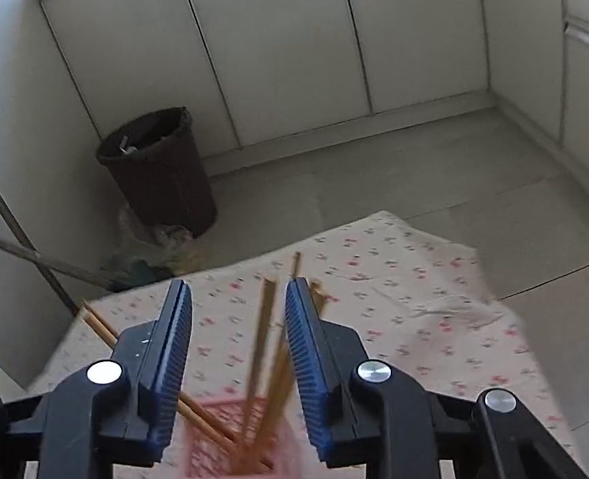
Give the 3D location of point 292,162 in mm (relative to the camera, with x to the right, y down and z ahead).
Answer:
(-6, -231, 1263)

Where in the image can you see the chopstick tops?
(266,320)

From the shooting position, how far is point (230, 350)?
0.461 metres

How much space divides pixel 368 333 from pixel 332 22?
86.7cm

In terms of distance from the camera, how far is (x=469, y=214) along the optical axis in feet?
3.019

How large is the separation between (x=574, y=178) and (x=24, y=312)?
4.215 feet

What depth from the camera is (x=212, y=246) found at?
1050 millimetres

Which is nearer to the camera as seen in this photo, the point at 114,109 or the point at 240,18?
the point at 240,18

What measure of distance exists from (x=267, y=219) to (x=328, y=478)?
0.799m

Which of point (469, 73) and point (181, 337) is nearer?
point (181, 337)

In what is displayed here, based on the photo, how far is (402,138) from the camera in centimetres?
122.2

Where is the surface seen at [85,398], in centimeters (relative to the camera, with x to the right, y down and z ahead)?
(-3.8, 3.1, 6.8)

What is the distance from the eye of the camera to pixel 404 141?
120.7 cm

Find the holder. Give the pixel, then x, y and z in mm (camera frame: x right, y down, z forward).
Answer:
[246, 463], at (-32, 176, 295)

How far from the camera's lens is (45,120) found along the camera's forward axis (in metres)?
0.862

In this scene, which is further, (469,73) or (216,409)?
(469,73)

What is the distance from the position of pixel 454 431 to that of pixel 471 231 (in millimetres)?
885

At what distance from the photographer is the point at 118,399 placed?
7.3cm

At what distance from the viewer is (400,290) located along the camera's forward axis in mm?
471
